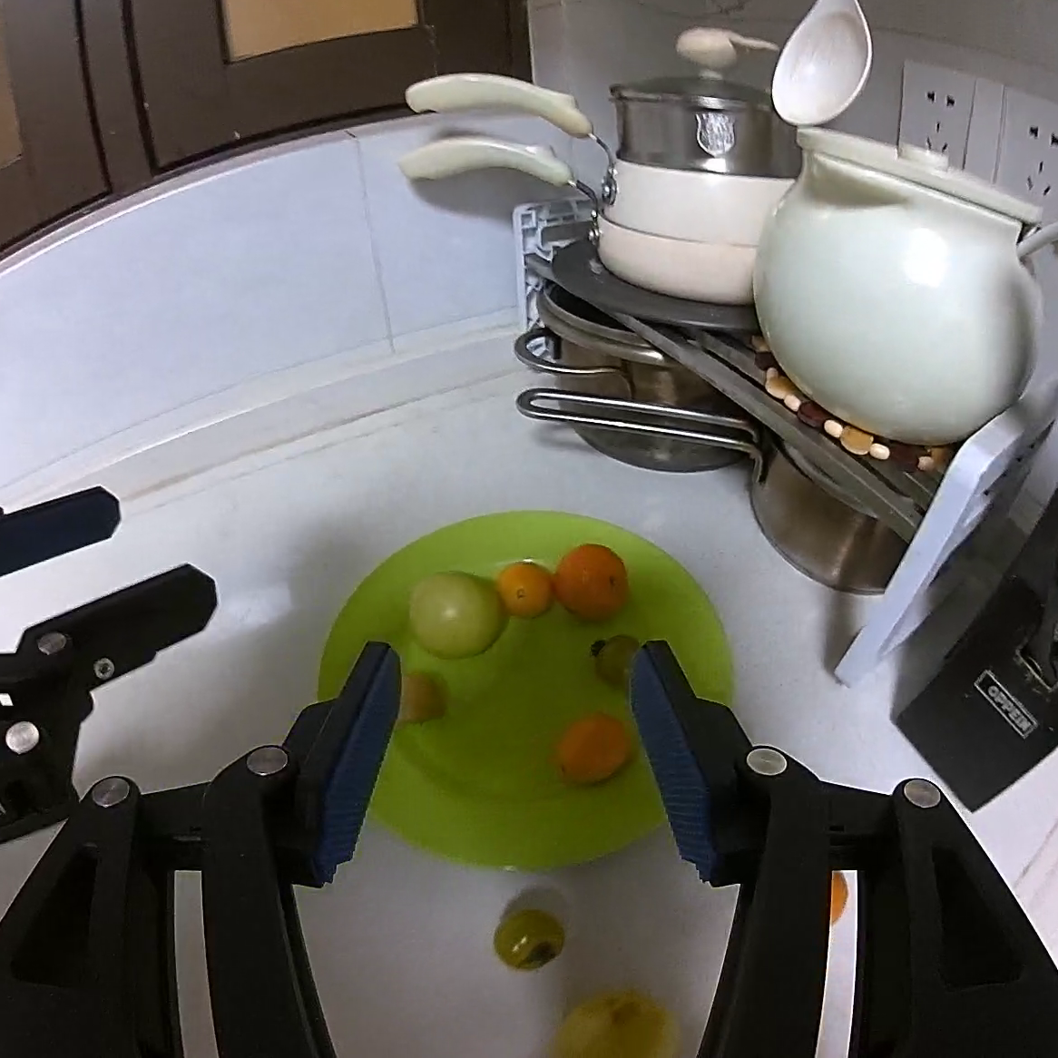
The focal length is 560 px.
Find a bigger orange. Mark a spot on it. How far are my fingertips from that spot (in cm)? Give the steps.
Where the fingertips would meet: pixel (519, 657), depth: about 12.9 cm
Bigger orange: pixel (590, 584), depth: about 29.7 cm
Ahead = object depth - fingertip depth = 29.7 - 12.9 = 16.8 cm
Right of the fingertips: about 3.9 cm
Down from the fingertips: about 0.8 cm
Straight-line distance = sqrt(ahead^2 + right^2 + down^2) = sqrt(16.8^2 + 3.9^2 + 0.8^2) = 17.3 cm
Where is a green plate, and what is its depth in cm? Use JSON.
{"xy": [469, 785], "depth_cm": 24.7}
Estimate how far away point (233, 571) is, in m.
0.369
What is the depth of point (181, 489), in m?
0.444
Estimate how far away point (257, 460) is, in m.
0.466
